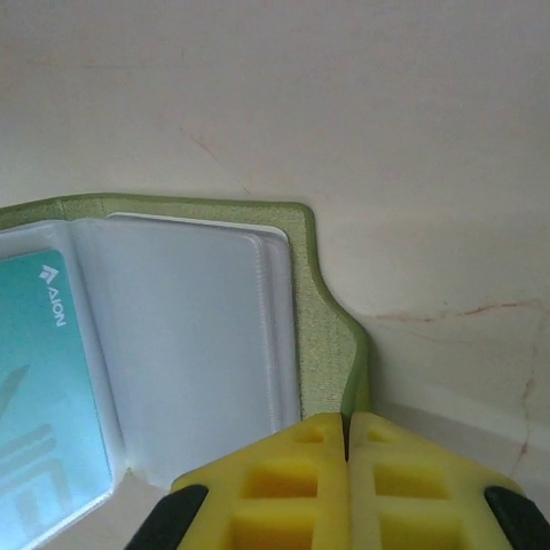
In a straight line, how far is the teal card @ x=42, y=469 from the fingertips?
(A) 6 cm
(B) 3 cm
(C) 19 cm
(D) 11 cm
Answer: D
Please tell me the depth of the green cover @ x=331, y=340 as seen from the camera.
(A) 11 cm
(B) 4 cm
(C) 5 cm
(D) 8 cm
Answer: A
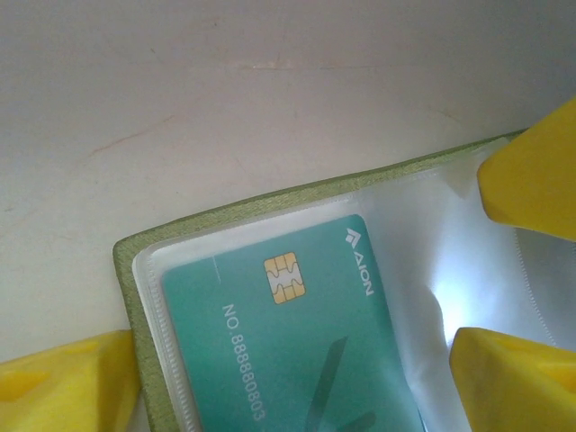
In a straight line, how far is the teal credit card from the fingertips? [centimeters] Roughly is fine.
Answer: 1 cm
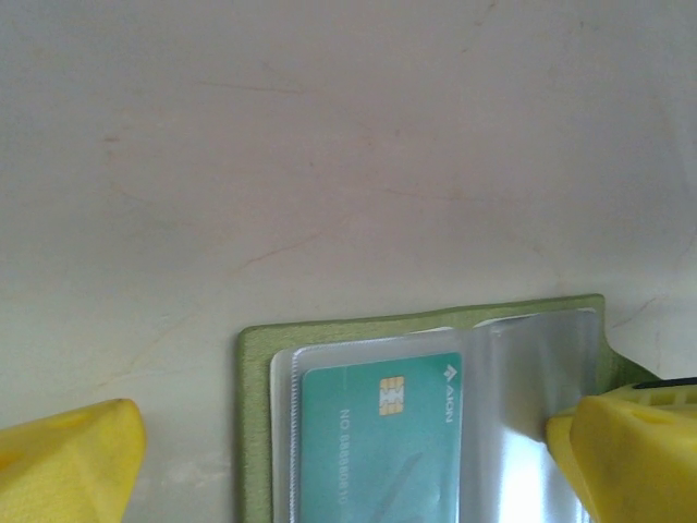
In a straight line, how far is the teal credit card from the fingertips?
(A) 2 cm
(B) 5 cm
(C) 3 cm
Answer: B
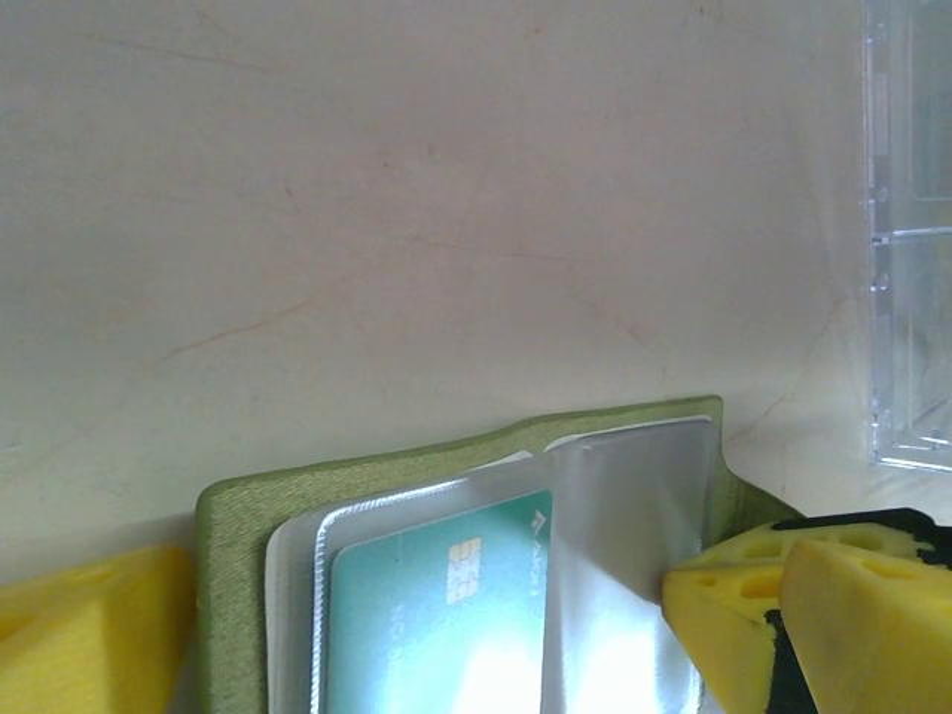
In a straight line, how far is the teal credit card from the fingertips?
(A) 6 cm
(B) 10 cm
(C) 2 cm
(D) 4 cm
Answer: C
